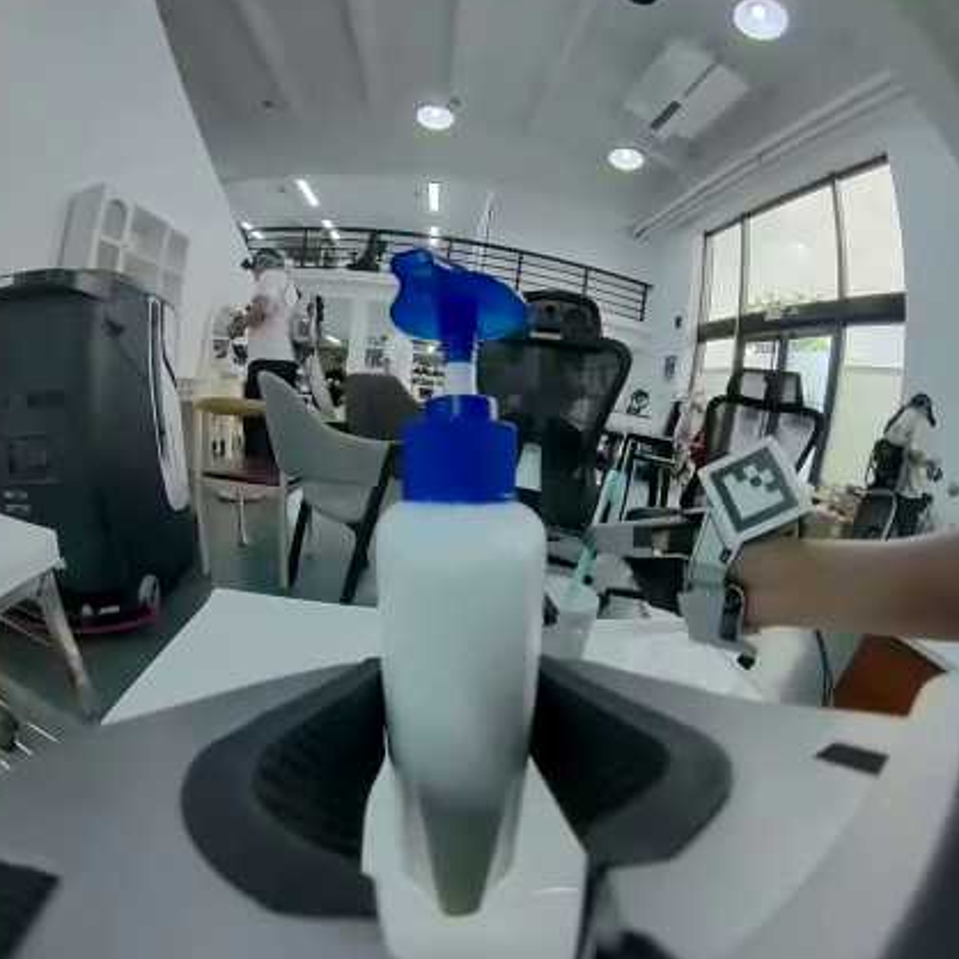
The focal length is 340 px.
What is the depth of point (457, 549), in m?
0.081
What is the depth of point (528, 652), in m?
0.087
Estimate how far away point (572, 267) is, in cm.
519.8
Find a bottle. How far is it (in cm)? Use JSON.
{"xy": [462, 554], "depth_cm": 8.1}
